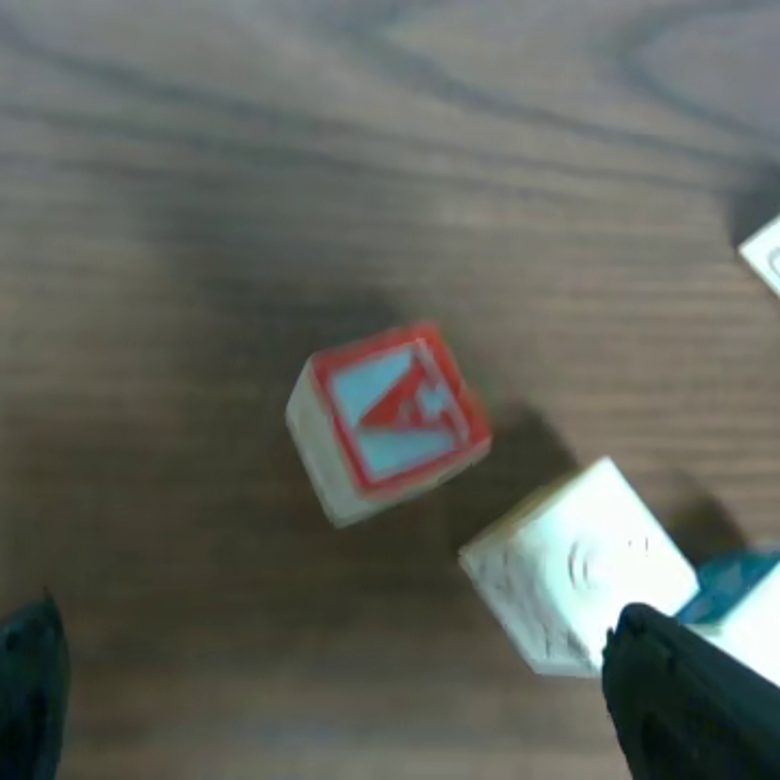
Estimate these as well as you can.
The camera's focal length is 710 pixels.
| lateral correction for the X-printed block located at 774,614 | right |
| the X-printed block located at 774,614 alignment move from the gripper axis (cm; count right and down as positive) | [9, 3] |
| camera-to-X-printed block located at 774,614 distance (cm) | 14 |
